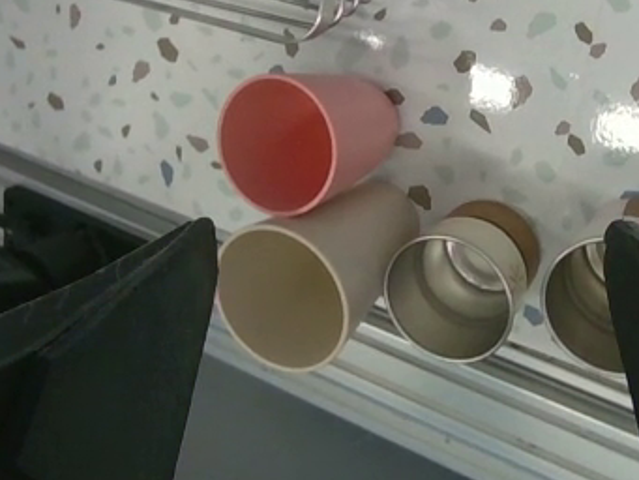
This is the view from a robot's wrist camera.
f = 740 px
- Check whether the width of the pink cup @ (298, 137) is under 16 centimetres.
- yes
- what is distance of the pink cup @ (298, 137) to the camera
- Maybe 46.0 centimetres.
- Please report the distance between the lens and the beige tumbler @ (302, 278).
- It's about 45.4 centimetres away.
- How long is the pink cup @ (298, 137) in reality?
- That's around 10.5 centimetres.
